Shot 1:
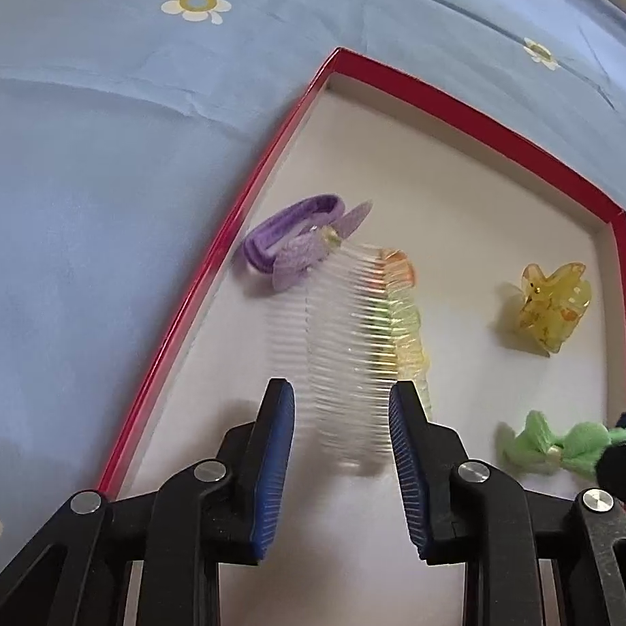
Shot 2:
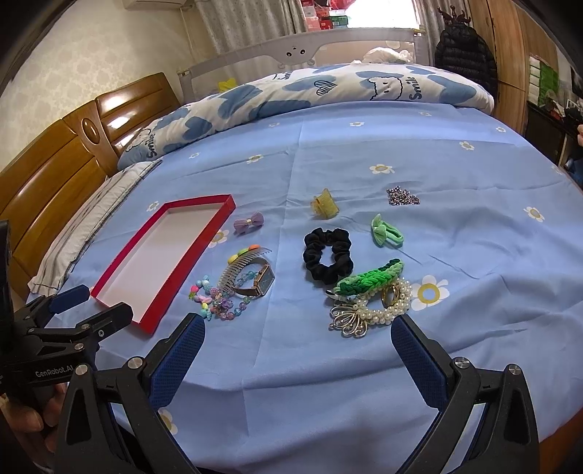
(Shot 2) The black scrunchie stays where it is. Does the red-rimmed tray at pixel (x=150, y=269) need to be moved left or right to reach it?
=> Right
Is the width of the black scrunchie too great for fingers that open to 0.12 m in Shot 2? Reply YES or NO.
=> NO
